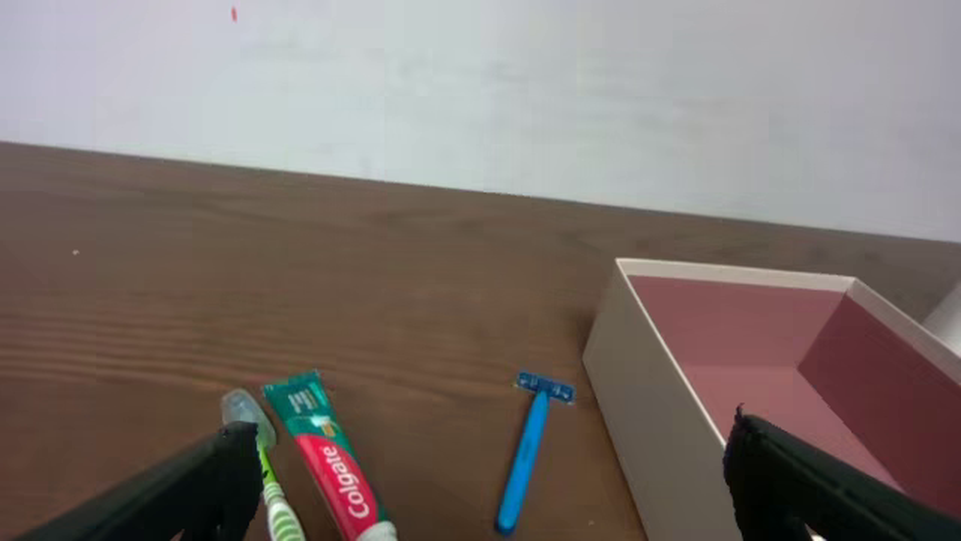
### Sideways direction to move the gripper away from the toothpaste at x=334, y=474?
right

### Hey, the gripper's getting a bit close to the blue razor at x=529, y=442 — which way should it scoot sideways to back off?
left

